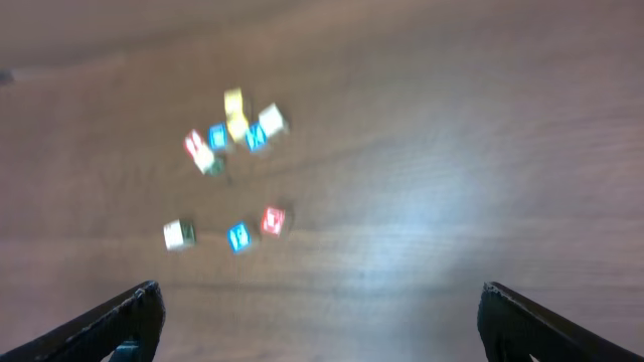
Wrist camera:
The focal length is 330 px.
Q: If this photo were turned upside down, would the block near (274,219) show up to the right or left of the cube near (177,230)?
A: left
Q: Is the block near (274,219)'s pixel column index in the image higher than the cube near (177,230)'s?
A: yes
